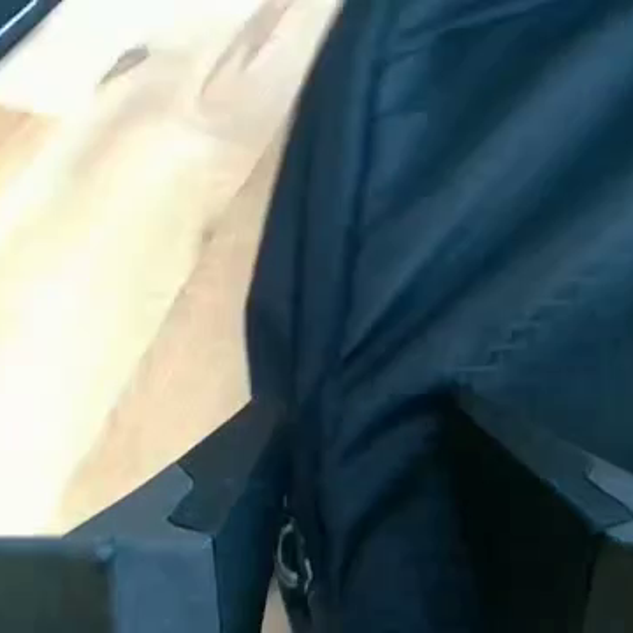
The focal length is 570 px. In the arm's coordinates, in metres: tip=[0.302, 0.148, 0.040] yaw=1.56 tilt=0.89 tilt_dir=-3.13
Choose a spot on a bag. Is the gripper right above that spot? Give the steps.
Bag: at (366, 475)
Where the gripper would land: (368, 420)
Offset right in the picture ≈ 0.000 m
Offset up in the picture ≈ -0.011 m
Picture right, in the arm's axes = (cos(yaw), sin(yaw)) = (cos(1.56), sin(1.56)) = (0.011, 1.000)
Picture up, in the arm's axes = (-sin(yaw), cos(yaw)) = (-1.000, 0.011)
Move = offset right * picture right + offset up * picture up = 0.000 * (0.011, 1.000) + (-0.011) * (-1.000, 0.011) = (0.011, 0.000) m
Goal = tip + move = (0.302, 0.148) + (0.011, 0.000) = (0.313, 0.148) m
Distance to move = sqrt(0.011^2 + 0.000^2) = 0.011 m
Lined up (within 0.02 m)? 0.011 < 0.02, so yes
